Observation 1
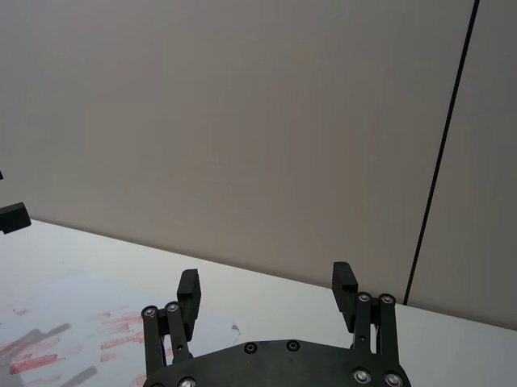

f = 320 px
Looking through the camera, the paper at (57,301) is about 40.8cm away.
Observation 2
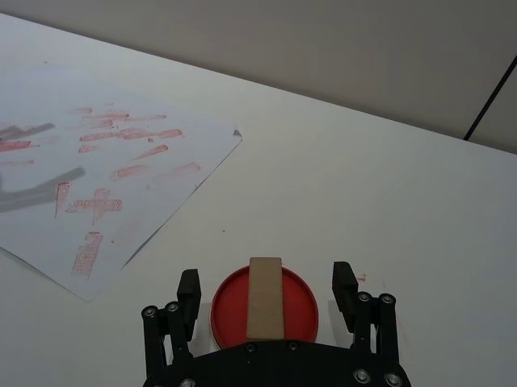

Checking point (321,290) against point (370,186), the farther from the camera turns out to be point (370,186).
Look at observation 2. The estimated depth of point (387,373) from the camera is 10.1cm.
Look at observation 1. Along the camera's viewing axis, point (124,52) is 44.1cm out.
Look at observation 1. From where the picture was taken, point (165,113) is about 45.1cm away.
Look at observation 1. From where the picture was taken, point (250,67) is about 38.4cm away.
